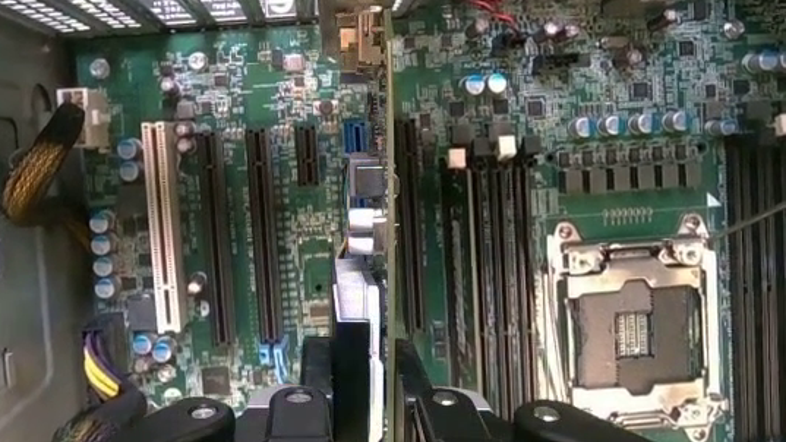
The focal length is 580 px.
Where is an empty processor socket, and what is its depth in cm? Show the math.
Pixel: (625, 327)
Opposite edges: (539, 329), (718, 336)
Apparent size = √((718 - 539)² + (336 - 329)²) = 179 px
Physical size ≈ 8.0 cm
Depth = focal length × physical size / apparent size = 580 × 8.0 / 179 = 25.9 cm
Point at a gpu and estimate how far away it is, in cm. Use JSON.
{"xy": [354, 305], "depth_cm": 14.0}
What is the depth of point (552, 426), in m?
0.098
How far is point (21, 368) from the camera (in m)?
0.198
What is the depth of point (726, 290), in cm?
25.1
